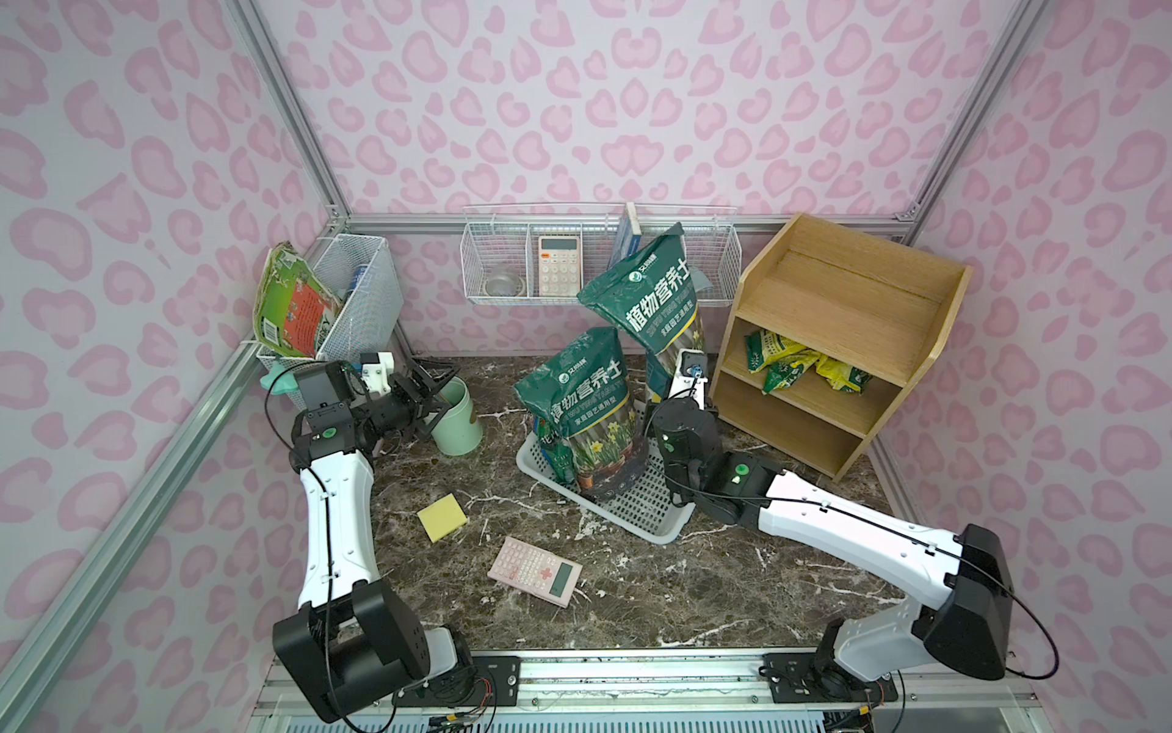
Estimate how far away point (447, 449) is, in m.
1.04
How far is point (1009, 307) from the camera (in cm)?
77.7
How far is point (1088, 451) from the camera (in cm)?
65.9
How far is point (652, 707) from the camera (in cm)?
72.8
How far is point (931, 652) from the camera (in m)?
0.46
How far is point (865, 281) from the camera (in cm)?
90.6
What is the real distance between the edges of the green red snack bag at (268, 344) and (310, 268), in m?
0.16
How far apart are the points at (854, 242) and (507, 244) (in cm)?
70.7
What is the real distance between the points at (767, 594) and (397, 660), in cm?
65.6
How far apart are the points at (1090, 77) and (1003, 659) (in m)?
0.79
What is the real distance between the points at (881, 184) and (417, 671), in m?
1.13
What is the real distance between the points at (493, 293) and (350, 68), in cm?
44.2
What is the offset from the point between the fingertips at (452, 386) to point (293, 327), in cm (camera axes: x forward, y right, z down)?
-1.6, -25.5, -9.7
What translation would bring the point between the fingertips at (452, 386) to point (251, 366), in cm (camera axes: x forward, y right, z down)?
-8.0, -27.5, -2.9
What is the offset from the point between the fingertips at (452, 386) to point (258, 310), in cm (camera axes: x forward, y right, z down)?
-9.9, -25.0, -11.0
